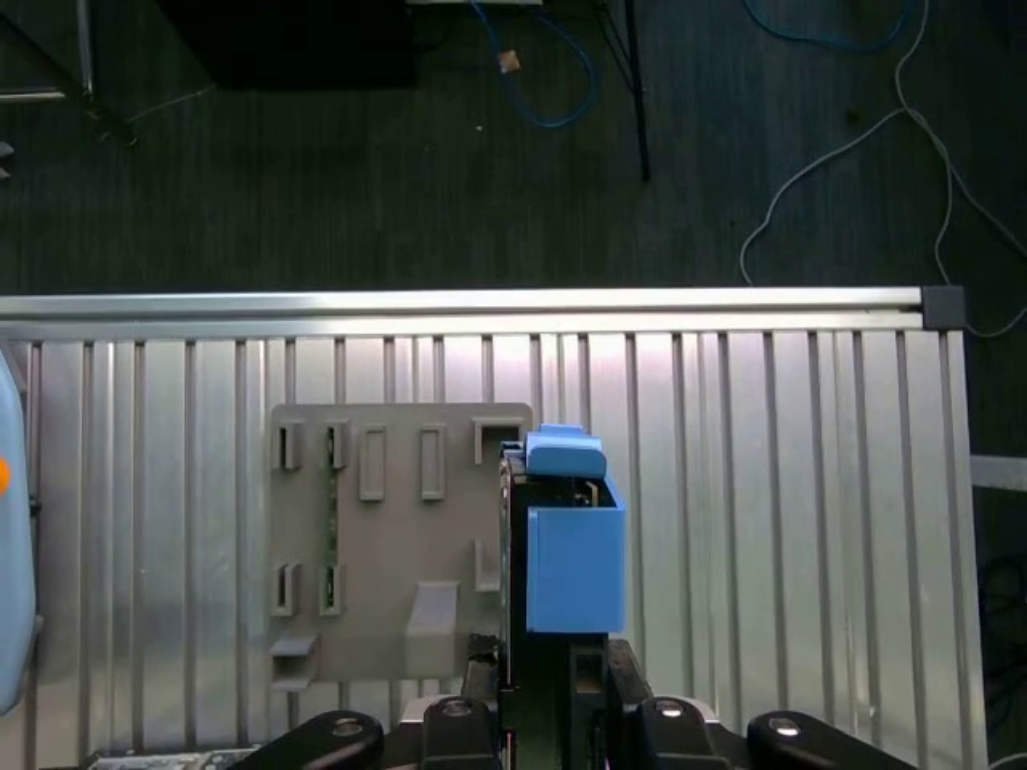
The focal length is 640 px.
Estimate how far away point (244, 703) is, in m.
0.494
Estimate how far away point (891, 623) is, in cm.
53.2
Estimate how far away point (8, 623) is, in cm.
44.4
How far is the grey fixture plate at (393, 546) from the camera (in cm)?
50.5
